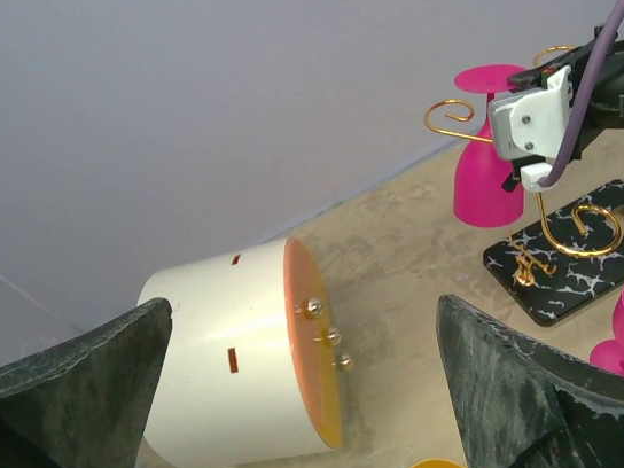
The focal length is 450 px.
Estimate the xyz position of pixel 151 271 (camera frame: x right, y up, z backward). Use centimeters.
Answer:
(-27.3, -6.4, -77.0)

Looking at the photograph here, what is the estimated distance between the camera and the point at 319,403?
427 mm

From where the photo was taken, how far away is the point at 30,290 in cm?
69.5

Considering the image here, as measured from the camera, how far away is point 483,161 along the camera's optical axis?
48.0 centimetres

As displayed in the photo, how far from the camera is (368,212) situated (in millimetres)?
794

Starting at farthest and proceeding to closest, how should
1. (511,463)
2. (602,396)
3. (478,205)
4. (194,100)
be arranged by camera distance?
(194,100) > (478,205) > (511,463) > (602,396)

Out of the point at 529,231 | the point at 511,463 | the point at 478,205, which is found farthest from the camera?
the point at 529,231

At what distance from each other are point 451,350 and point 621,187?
70.4cm

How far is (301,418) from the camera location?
1.343 ft

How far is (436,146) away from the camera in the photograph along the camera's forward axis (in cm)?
84.5

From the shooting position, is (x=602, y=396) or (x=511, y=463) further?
(x=511, y=463)

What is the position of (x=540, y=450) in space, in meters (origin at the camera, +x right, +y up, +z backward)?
(0.041, -0.039, -0.079)

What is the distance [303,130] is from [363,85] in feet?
0.385

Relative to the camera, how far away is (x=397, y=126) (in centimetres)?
78.4

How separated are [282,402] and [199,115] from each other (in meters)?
0.407

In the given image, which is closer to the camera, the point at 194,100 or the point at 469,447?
the point at 469,447

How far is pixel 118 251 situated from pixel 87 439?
672mm

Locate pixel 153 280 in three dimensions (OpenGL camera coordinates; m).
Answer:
(-0.175, -0.051, -0.499)

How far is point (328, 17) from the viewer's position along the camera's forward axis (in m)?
0.607

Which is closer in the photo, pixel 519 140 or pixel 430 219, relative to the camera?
pixel 519 140

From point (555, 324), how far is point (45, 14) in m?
0.722

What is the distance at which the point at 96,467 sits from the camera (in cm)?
10.1

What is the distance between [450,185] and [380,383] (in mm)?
373
